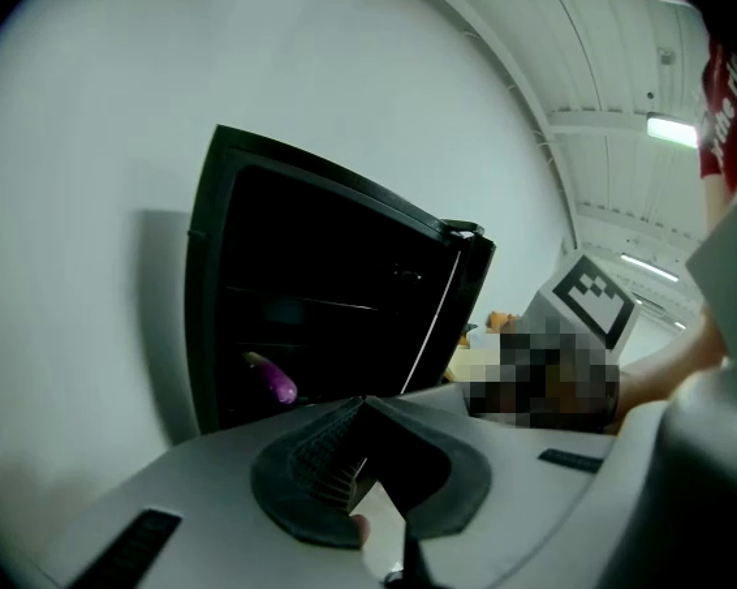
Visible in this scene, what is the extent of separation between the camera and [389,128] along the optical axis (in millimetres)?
770

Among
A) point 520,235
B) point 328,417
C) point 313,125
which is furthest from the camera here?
point 520,235

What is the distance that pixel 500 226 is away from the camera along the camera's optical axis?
1433mm

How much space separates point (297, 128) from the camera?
602mm

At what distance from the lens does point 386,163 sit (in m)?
0.825

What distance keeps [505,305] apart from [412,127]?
1996mm

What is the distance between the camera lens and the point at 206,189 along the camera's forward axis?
14.4 cm

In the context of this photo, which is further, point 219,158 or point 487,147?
point 487,147

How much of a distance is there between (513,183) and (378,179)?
1.403 metres

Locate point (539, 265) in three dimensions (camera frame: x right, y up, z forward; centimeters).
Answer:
(234.8, 41.9, 221.3)

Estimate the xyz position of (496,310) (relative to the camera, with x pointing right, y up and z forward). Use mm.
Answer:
(1354, -164, 1874)

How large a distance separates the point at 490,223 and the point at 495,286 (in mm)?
630

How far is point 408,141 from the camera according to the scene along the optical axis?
0.833m

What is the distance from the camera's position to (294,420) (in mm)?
76

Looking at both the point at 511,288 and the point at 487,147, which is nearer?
the point at 487,147

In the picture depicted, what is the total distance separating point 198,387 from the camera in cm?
19.4

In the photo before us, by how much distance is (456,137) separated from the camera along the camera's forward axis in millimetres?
956

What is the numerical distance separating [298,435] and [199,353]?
21.4 centimetres

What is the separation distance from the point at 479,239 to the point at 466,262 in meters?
0.044

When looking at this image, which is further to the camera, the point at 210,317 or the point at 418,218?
the point at 418,218

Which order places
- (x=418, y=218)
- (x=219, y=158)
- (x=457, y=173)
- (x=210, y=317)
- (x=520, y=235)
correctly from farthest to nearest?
1. (x=520, y=235)
2. (x=457, y=173)
3. (x=418, y=218)
4. (x=210, y=317)
5. (x=219, y=158)

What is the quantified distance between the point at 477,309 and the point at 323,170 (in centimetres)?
179.4

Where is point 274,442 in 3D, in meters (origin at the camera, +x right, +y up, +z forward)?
(-0.035, -0.055, 0.058)
